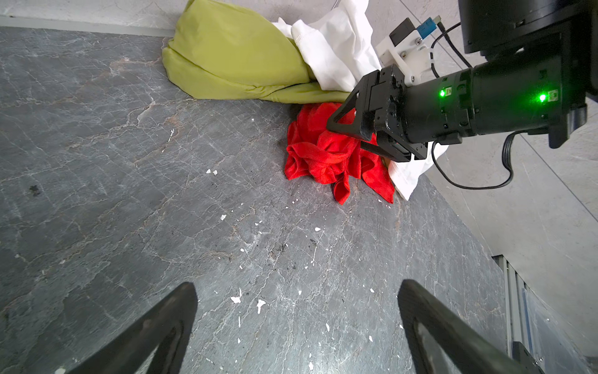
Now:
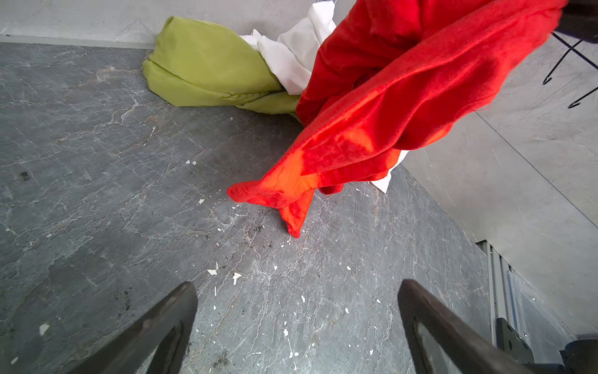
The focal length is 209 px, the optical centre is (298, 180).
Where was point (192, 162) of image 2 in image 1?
[213, 171]
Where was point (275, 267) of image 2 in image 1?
[299, 292]
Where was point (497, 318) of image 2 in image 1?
[513, 341]
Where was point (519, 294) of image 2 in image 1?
[533, 314]
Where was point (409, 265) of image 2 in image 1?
[430, 285]
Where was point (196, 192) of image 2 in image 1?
[218, 207]
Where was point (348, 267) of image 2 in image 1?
[372, 290]
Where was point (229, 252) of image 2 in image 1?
[252, 276]
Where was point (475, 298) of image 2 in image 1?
[493, 319]
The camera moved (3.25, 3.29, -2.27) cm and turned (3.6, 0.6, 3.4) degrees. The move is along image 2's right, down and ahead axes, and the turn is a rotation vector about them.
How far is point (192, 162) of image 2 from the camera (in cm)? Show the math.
Match in image 1: (213, 171)
Lens distortion: small
With the camera's turn undone = (213, 171) rotated by (-3.6, -0.6, -3.4) degrees = (210, 189)
Parallax in y = 189 - 162 = 27 px
Pixels from centre = 189 - 180 = 9 px
Depth = (focal length * move down - pixels from centre * move ahead) / parallax = (209 * 3.29 - 9 * (-2.27)) / 27 = (687.61 - (-20.43)) / 27 = 708.04 / 27 = 26.2 cm
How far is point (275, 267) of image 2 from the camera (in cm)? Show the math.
Match in image 1: (299, 292)
Lens distortion: small, but non-square pixels can throw off triangulation
Depth ~ 24.1 cm
